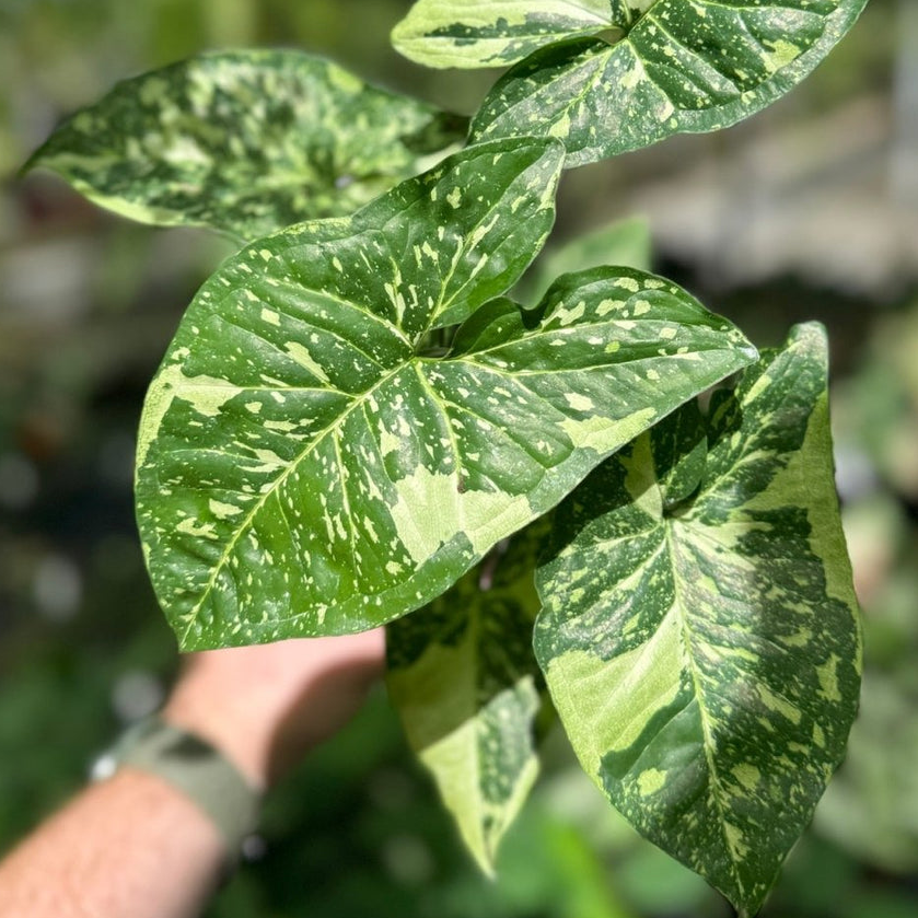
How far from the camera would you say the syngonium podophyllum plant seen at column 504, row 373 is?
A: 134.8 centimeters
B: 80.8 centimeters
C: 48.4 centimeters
C
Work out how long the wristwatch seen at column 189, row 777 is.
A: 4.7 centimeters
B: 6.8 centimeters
B
